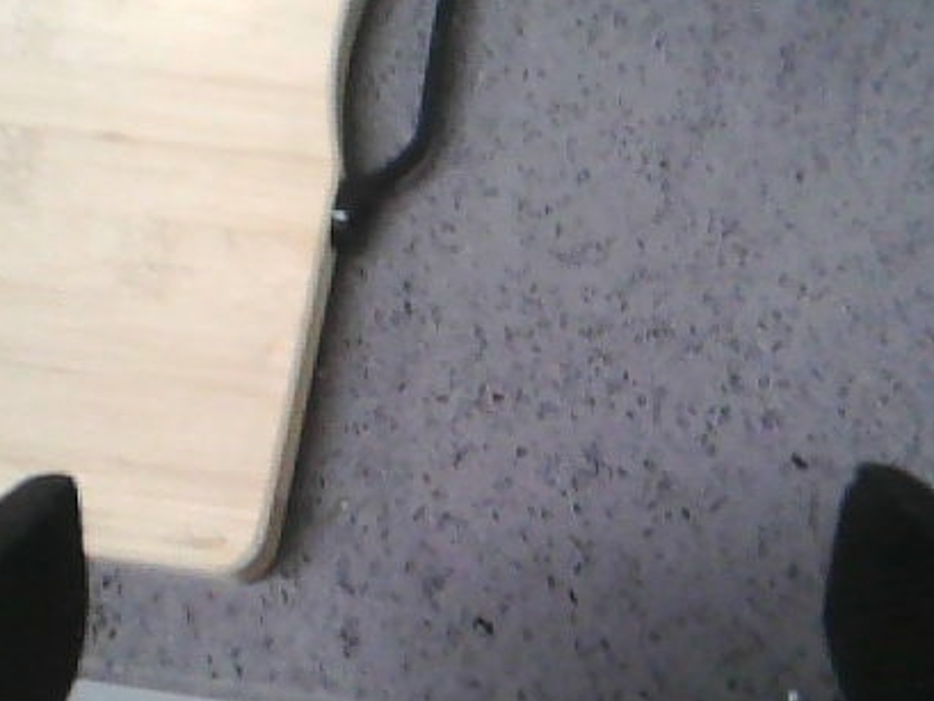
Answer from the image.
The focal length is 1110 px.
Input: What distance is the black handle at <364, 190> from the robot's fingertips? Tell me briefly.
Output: approx 6.7 inches
